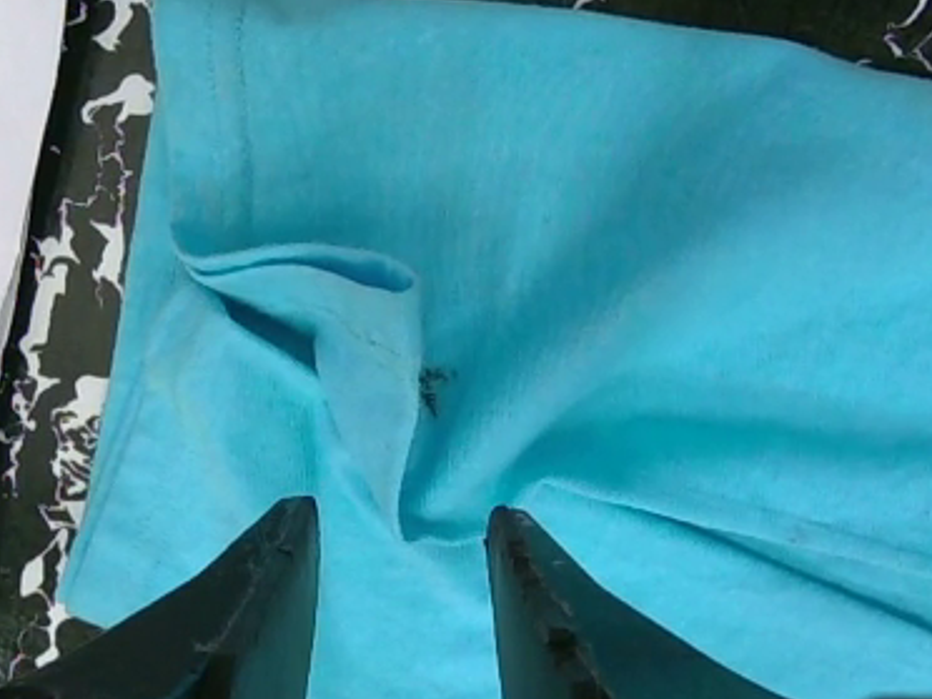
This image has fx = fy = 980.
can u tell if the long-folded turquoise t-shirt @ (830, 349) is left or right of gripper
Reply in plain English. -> Right.
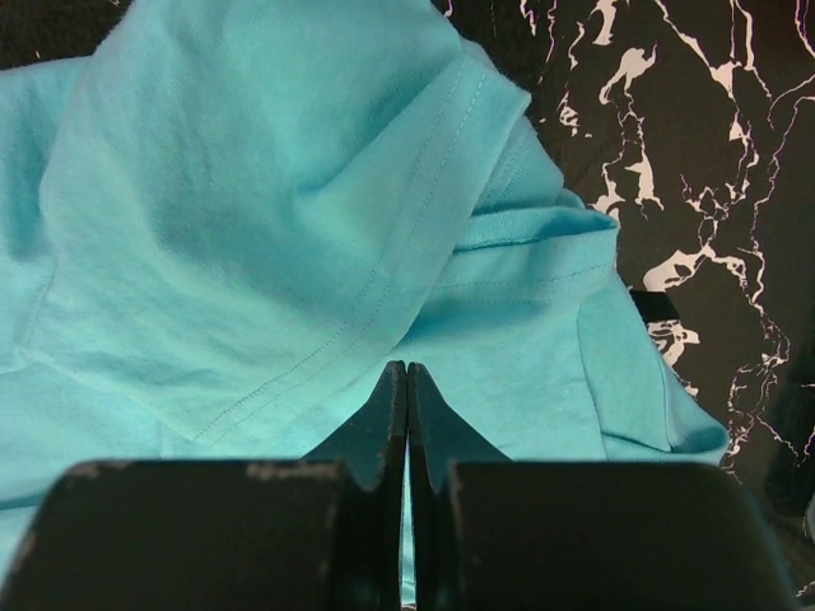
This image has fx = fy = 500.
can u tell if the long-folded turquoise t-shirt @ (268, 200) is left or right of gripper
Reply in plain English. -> Left.
